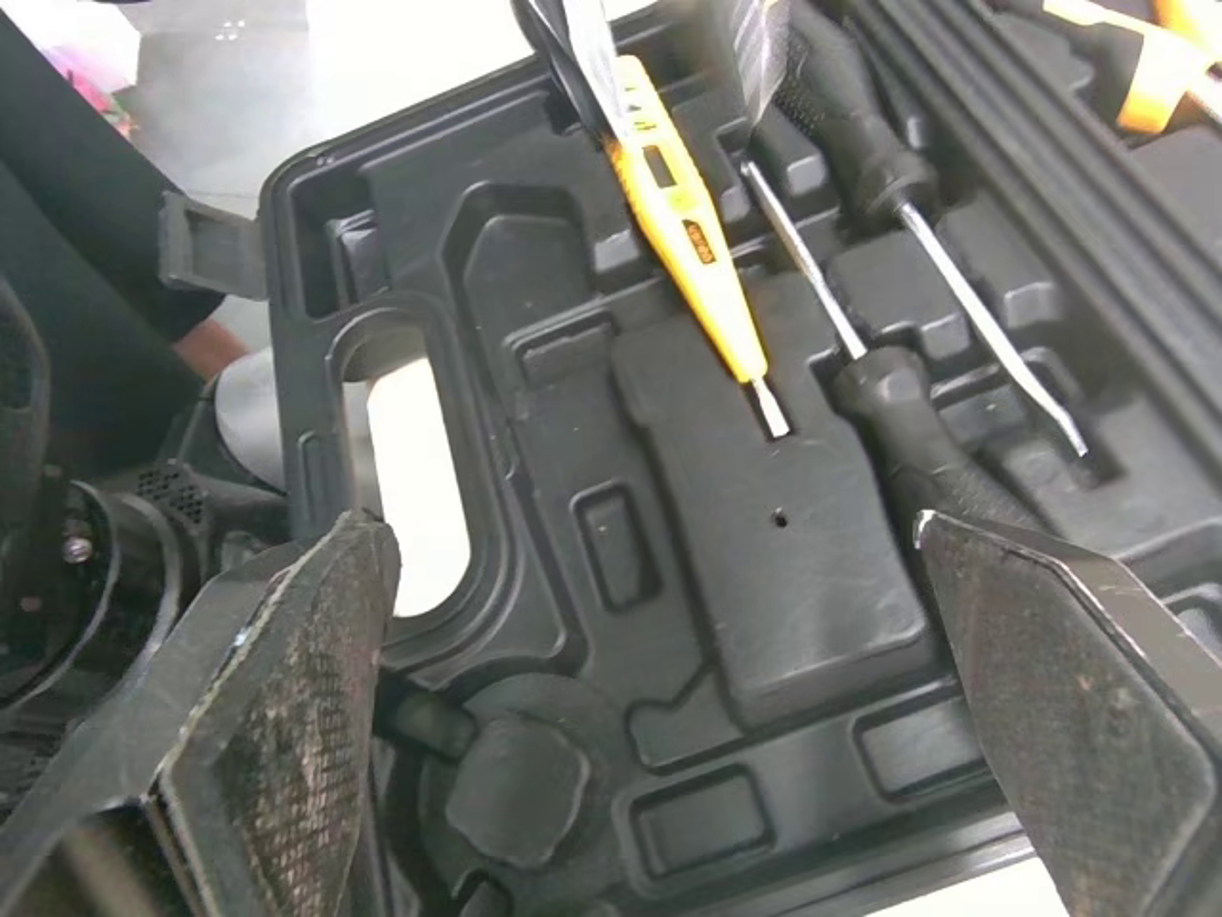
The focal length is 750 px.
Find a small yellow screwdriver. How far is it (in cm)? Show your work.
Position in the image: (655, 167)
Edges: (665, 263), (722, 237)
Size in pixels = sqrt((722 - 665)^2 + (263 - 237)^2) = 63 px
Physical size ≈ 1.5 cm
Depth = focal length * physical size / size in pixels = 750 * 1.5 / 63 = 17.9 cm
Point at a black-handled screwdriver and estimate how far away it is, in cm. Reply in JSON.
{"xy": [825, 94], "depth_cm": 19.5}
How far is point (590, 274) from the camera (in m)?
0.201
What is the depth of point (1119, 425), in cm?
14.9
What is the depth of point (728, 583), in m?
0.152
